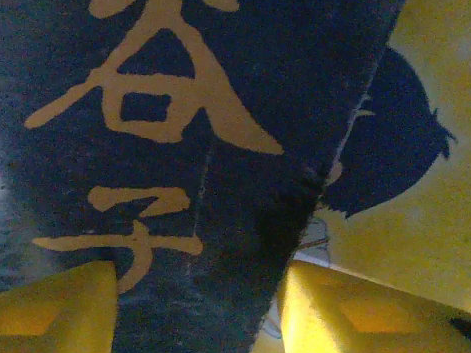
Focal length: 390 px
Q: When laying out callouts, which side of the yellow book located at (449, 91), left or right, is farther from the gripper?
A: right
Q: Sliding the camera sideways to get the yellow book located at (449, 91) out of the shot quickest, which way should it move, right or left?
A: left
